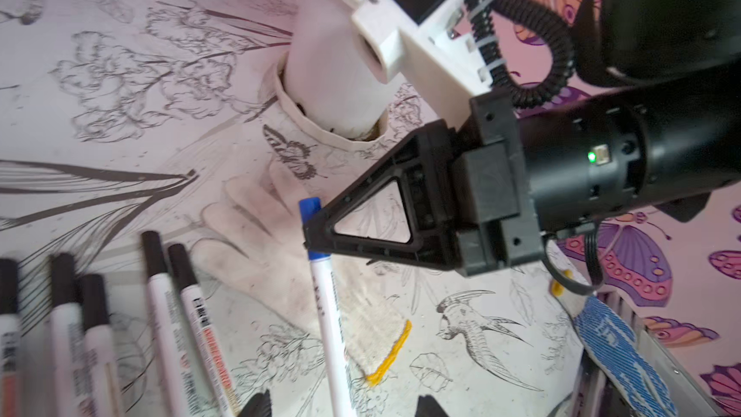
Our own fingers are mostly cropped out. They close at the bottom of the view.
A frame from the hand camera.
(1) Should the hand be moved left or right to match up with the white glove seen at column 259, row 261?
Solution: Left
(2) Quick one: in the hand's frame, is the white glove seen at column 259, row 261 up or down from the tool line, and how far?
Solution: Down 3.5 cm
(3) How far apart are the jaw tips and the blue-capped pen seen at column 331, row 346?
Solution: Roughly 6.1 cm
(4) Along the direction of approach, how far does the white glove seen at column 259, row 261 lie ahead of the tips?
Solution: Roughly 15.6 cm
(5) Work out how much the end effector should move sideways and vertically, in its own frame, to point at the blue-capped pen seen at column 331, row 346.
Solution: Left 0.7 cm; down 2.7 cm
